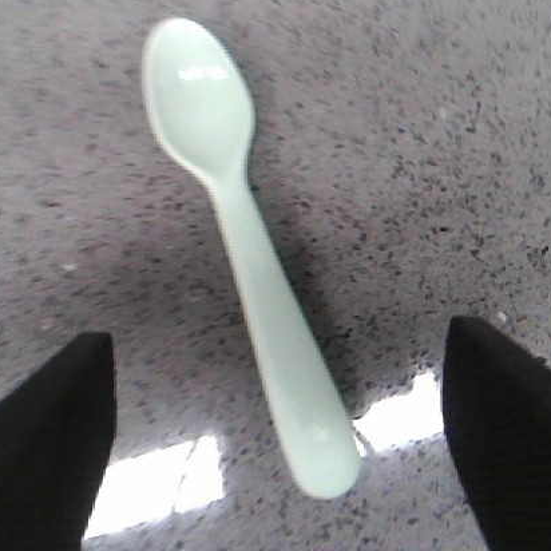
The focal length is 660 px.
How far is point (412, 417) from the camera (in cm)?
21.9
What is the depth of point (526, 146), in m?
0.234
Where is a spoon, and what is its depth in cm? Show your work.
Position in the image: (245, 252)
Opposite edges: (166, 19), (340, 495)
Size in pixels = √((340 - 166)² + (495 - 19)²) = 507 px
Real size ≈ 16.4 cm
Distance from the camera = focal length × real size / size in pixels = 660 × 16.4 / 507 = 21.3 cm
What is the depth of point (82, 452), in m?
0.099
